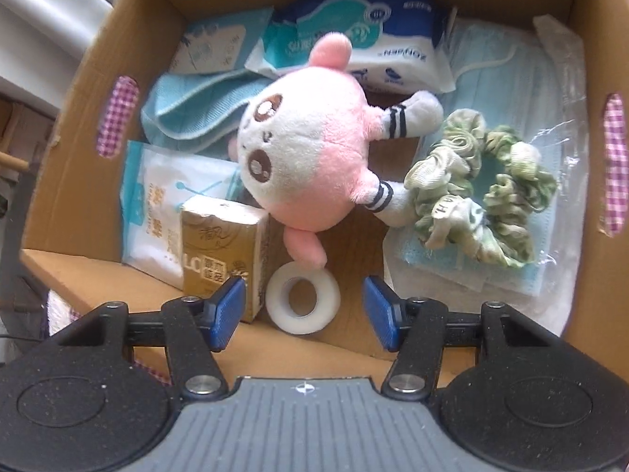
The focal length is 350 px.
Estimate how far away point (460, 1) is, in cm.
21.0
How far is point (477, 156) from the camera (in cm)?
16.2
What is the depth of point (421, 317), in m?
0.085
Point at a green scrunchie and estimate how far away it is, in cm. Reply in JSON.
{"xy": [481, 190], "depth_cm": 16.9}
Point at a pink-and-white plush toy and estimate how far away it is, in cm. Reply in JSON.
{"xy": [308, 157], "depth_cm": 17.4}
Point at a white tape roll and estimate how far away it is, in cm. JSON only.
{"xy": [302, 297], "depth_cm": 21.9}
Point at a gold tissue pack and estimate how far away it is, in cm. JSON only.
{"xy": [224, 251], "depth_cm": 20.0}
